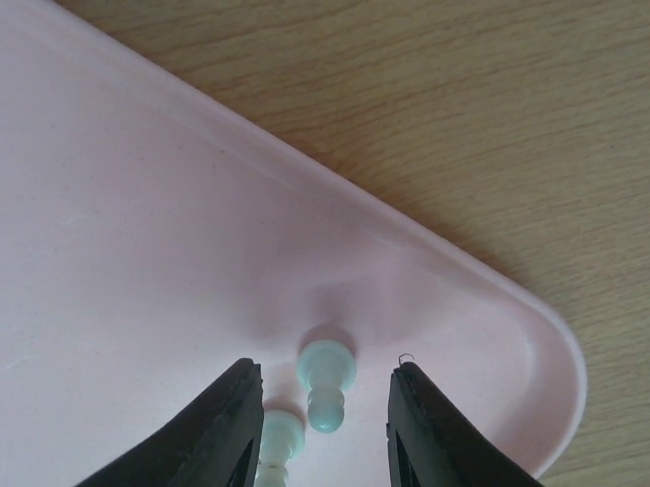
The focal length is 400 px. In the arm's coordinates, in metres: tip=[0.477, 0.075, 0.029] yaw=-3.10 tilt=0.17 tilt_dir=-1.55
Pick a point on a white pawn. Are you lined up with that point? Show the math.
White pawn: pixel (326, 384)
Going straight down, the gripper lands at: (329, 383)
Offset right in the picture ≈ -0.001 m
Offset up in the picture ≈ 0.000 m
Picture right, in the arm's axes = (cos(yaw), sin(yaw)) = (cos(-3.10), sin(-3.10)) = (-0.999, -0.042)
Picture up, in the arm's axes = (-sin(yaw), cos(yaw)) = (0.042, -0.999)
Move = offset right × picture right + offset up × picture up = -0.001 × (-0.999, -0.042) + 0.000 × (0.042, -0.999) = (0.001, 0.000) m
Target = tip + move = (0.477, 0.075) + (0.001, 0.000) = (0.478, 0.075) m
Length of the move = √(0.001² + 0.000²) = 0.001 m
Lined up (within 0.02 m)? 0.001 < 0.02, so yes
